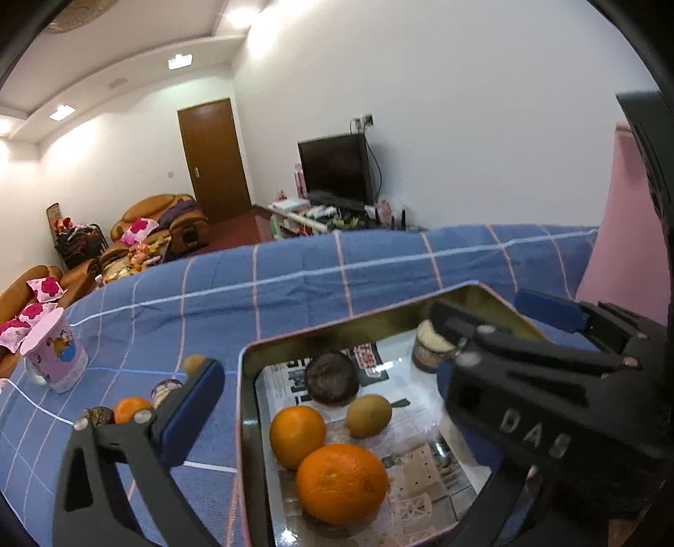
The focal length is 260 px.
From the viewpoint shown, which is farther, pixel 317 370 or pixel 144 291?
pixel 144 291

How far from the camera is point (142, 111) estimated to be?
247.0 cm

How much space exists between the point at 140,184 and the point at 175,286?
414.2 cm

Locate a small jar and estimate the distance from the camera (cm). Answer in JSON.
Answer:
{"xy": [430, 347], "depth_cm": 16.8}

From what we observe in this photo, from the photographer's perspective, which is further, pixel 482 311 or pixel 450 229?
pixel 450 229

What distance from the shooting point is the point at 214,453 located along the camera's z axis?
0.467ft

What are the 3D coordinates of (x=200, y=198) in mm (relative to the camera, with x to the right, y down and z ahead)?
(-2083, -1443, 3613)

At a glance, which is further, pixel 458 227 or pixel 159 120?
pixel 159 120

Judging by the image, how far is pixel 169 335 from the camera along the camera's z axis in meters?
0.246

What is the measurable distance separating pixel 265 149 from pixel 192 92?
1.904 meters

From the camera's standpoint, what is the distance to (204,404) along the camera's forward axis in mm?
82

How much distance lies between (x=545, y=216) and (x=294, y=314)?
40.90 inches

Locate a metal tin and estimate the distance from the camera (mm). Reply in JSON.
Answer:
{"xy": [249, 379], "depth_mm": 164}

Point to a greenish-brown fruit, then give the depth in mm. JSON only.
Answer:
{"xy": [369, 415], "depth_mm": 139}

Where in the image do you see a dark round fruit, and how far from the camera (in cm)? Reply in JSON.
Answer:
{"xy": [333, 379], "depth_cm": 16.4}

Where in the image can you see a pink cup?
[55, 354]

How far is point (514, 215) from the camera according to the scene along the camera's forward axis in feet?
2.773

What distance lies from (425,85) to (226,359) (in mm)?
1359

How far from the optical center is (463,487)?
100mm

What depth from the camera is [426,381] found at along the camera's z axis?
0.175 meters

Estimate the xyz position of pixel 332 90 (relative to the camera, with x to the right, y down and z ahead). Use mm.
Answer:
(22, -1406, 1446)

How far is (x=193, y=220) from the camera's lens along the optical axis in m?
2.772

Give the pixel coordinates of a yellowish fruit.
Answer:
(195, 364)
